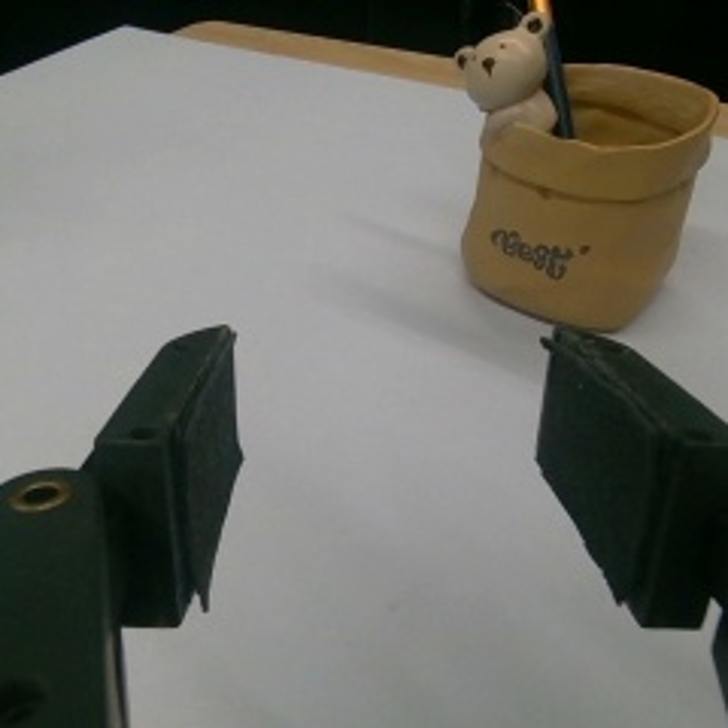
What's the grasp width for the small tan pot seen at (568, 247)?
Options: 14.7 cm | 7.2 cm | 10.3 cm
7.2 cm
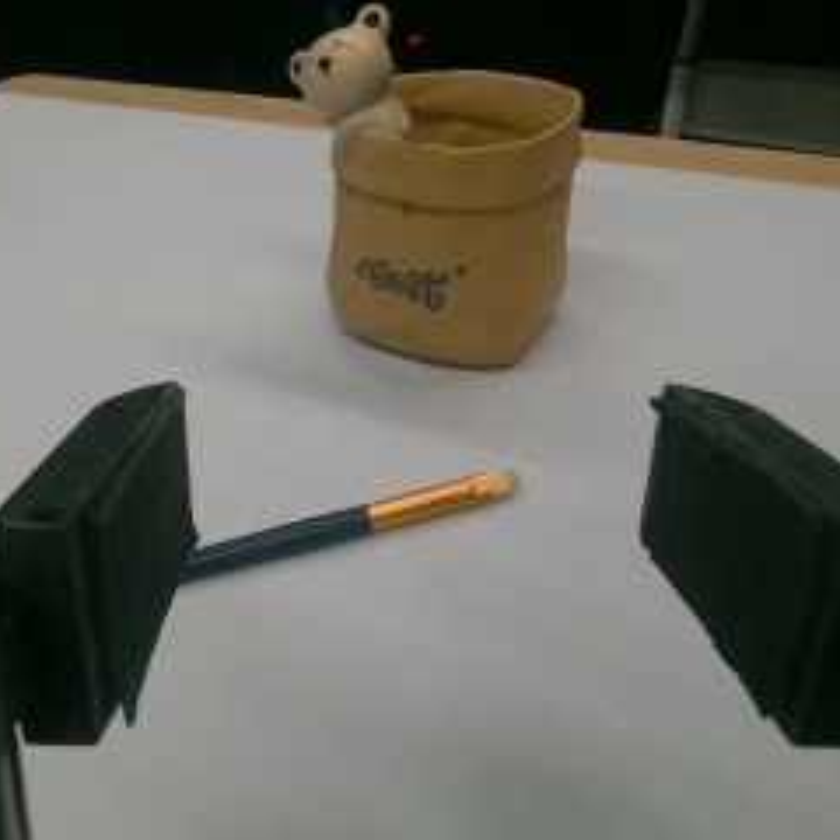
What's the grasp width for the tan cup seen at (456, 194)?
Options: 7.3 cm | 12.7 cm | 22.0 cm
7.3 cm
